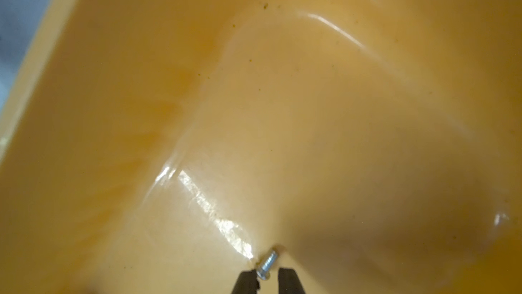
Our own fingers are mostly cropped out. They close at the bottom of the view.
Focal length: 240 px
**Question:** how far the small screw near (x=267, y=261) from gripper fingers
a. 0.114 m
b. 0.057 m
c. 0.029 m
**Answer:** c. 0.029 m

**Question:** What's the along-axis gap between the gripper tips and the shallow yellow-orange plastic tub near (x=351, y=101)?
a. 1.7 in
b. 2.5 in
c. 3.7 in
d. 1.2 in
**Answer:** a. 1.7 in

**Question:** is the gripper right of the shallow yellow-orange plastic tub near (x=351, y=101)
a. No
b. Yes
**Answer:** a. No

